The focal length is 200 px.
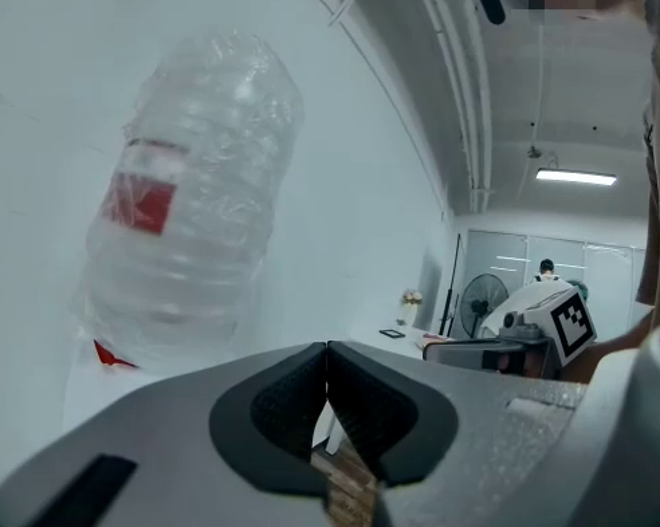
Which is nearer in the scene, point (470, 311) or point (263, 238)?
point (263, 238)

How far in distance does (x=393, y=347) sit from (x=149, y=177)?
3.797 feet

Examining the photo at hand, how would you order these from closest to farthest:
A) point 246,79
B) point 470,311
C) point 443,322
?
point 246,79
point 443,322
point 470,311

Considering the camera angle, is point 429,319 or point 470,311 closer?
point 470,311

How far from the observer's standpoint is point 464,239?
3516 mm

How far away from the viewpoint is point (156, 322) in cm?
19.0

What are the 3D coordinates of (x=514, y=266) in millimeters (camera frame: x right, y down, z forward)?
(3359, 142, 2983)

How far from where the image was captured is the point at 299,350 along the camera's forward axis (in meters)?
0.103

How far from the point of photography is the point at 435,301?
9.350 ft

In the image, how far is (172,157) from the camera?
6.47 inches

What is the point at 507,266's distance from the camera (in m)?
3.053

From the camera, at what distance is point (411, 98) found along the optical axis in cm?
127.1

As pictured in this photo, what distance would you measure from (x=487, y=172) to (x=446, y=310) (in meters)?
2.001

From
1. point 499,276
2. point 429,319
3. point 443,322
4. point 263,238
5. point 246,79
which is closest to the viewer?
point 246,79

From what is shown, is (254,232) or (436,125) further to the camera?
(436,125)

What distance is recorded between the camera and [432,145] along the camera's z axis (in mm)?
1848

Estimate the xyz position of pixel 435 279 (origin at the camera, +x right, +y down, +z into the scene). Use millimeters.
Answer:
(1432, 242, 2607)

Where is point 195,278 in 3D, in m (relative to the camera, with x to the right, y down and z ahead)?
(-0.154, 0.020, 0.209)

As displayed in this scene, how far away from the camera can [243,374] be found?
0.231 ft

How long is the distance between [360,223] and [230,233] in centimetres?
77.0

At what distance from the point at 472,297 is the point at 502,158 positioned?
230.8 cm

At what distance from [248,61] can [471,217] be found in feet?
14.467

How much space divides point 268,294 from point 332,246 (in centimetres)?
32.1
